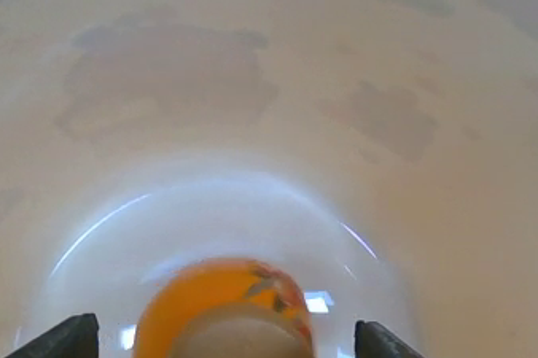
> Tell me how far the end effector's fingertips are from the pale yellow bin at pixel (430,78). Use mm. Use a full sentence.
The pale yellow bin at pixel (430,78) is located 81 millimeters from the end effector's fingertips.
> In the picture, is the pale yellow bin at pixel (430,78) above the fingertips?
Yes.
